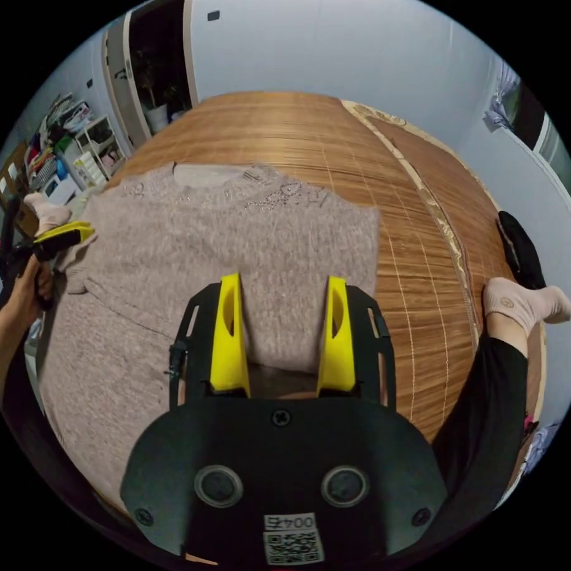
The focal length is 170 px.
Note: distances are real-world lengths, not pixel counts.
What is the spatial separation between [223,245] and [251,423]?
0.560 ft

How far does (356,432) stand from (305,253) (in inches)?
6.42

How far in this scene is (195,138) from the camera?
308mm

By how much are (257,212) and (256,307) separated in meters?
0.119

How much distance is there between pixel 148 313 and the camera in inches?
5.74

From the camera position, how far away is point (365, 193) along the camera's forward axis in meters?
0.241

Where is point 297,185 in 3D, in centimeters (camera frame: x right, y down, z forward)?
(1.8, -14.3, 22.7)

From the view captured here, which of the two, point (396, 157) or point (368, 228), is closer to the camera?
point (368, 228)

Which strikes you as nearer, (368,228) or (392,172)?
(368,228)

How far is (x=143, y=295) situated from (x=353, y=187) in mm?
327

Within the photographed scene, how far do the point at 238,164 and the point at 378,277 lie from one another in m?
0.283

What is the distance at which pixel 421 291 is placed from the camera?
17.9 centimetres

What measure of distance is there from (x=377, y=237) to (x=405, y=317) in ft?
0.320

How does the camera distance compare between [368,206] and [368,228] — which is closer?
[368,228]

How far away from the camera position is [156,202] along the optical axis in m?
0.204

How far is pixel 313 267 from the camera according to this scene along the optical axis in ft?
0.581

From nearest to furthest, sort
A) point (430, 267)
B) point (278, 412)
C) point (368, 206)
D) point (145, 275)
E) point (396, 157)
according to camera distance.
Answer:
point (278, 412) < point (145, 275) < point (430, 267) < point (368, 206) < point (396, 157)

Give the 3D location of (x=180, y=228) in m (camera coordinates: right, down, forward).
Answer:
(-0.129, -0.071, 0.186)

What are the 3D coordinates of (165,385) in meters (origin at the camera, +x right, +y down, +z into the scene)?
(-0.111, 0.093, 0.123)

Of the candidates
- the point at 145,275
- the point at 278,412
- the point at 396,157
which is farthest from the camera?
the point at 396,157

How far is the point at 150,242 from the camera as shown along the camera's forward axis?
17.5 centimetres

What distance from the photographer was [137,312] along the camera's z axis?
5.71 inches

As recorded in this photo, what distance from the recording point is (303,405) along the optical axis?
0.048 metres
